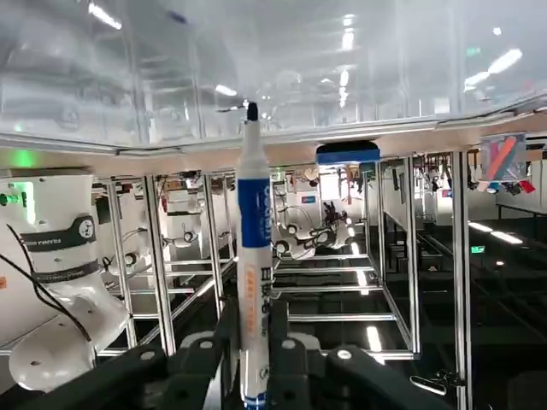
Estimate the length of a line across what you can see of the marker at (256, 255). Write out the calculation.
Real span ≈ 1.3 cm
Edges: (239, 256), (271, 255)
Span in pixels = √((271 − 239)² + (256 − 255)²) = 32 px
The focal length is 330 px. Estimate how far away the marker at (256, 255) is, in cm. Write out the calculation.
Distance from the camera = focal length × real span ÷ span in pixels = 330 × 1.3 ÷ 32 = 13.4 cm
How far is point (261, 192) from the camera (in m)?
0.12
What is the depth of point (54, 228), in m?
0.60
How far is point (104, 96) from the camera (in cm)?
13.6
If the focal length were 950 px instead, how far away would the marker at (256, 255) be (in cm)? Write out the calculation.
Distance from the camera = focal length × real span ÷ span in pixels = 950 × 1.3 ÷ 32 = 38.6 cm
